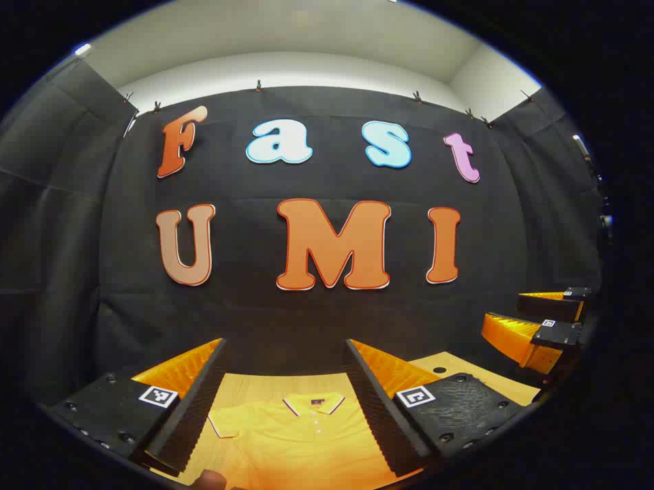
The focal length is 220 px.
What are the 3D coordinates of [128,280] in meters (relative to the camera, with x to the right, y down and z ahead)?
(-0.737, 0.154, 0.558)

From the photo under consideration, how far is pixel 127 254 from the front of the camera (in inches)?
22.52

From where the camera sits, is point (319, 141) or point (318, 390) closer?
point (318, 390)

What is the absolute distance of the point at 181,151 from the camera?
2.199 feet

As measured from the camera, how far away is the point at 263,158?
0.734m

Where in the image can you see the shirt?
(300, 435)

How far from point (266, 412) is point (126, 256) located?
808 mm

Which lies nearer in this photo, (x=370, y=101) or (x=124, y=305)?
(x=124, y=305)

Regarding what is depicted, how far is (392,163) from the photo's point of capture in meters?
0.829

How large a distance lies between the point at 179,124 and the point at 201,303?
919 mm

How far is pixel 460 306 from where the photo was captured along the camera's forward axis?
834 millimetres

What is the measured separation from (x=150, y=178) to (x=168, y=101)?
64.2cm

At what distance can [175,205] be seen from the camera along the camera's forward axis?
0.650 meters

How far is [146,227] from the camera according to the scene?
62.3 centimetres

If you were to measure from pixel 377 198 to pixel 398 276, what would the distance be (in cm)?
33.6

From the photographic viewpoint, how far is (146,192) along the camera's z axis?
0.626m

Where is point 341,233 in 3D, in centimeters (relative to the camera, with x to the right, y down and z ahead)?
(5.1, -4.6, 74.9)
